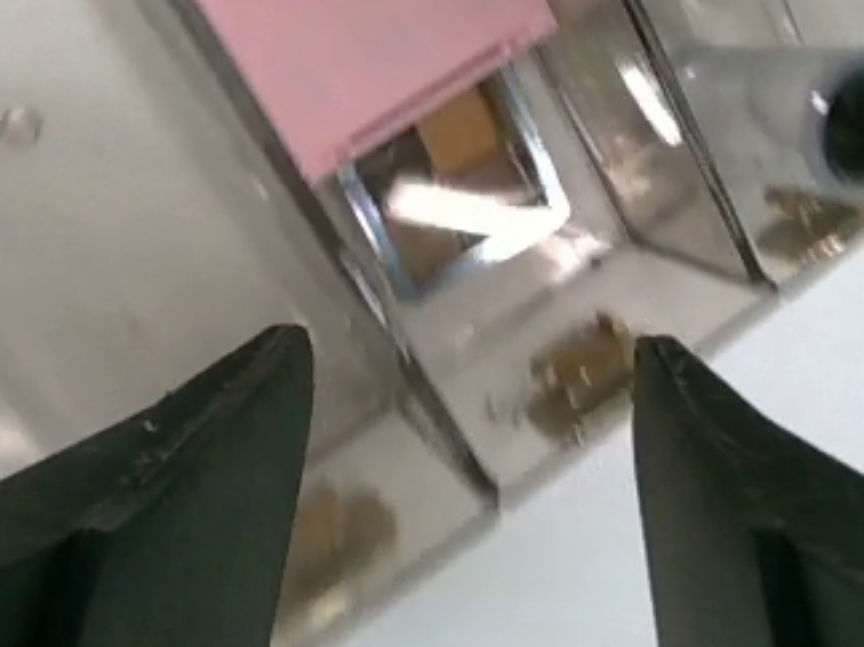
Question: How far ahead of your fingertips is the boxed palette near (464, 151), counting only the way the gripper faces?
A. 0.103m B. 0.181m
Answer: A

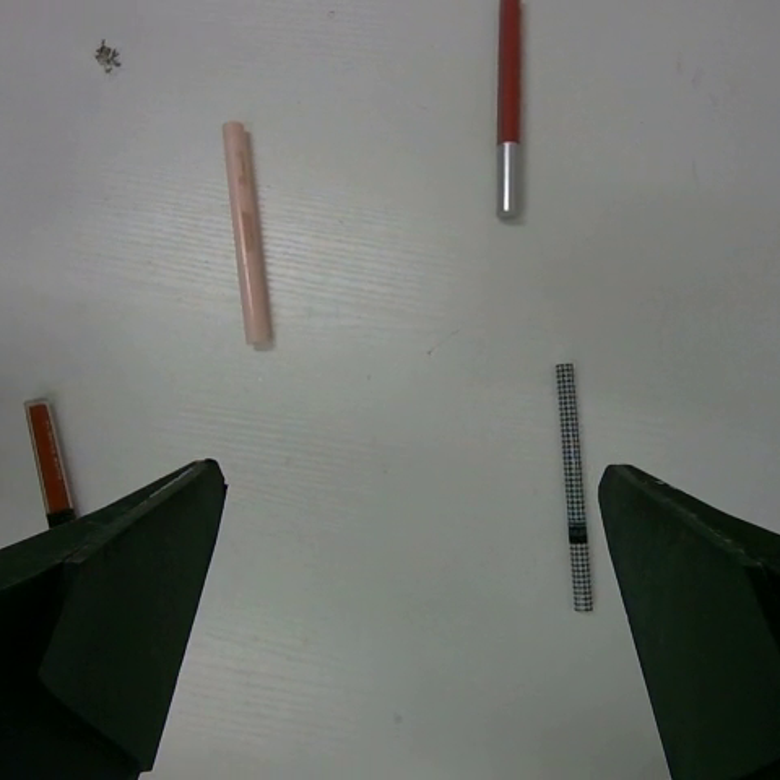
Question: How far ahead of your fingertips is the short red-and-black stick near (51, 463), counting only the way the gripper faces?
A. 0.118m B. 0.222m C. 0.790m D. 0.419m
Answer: A

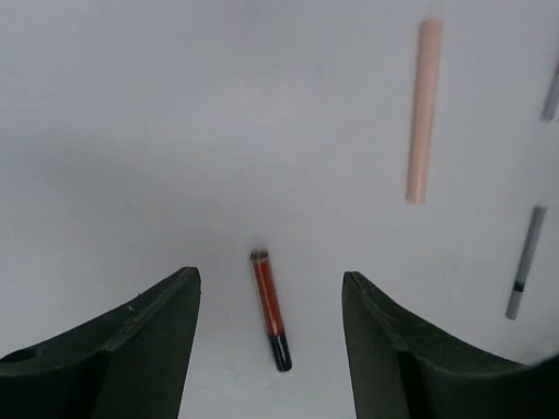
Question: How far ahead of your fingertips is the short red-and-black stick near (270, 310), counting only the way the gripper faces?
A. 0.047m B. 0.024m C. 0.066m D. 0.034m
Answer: C

